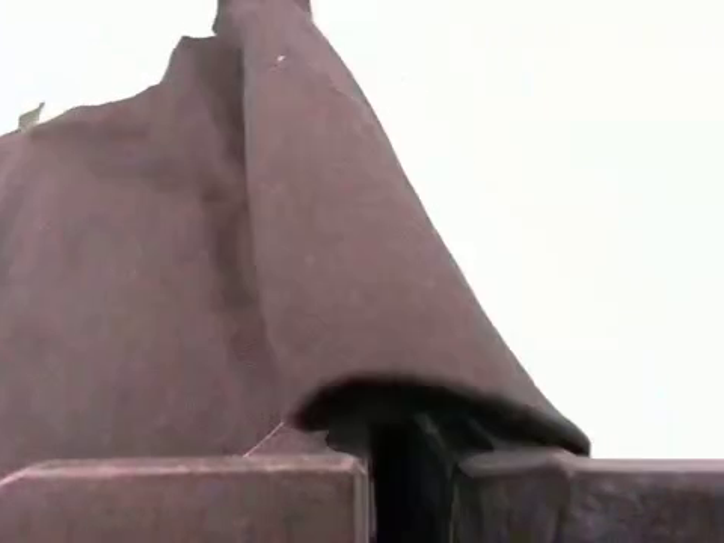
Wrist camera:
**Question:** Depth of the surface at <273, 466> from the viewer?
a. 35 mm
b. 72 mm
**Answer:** a.

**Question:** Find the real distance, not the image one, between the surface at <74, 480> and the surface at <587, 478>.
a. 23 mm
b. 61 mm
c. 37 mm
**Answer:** c.

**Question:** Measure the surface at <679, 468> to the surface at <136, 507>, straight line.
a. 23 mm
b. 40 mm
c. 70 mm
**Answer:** b.

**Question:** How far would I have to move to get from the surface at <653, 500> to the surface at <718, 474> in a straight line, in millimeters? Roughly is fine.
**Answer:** 5 mm

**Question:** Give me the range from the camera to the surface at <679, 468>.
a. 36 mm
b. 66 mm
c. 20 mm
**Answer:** a.

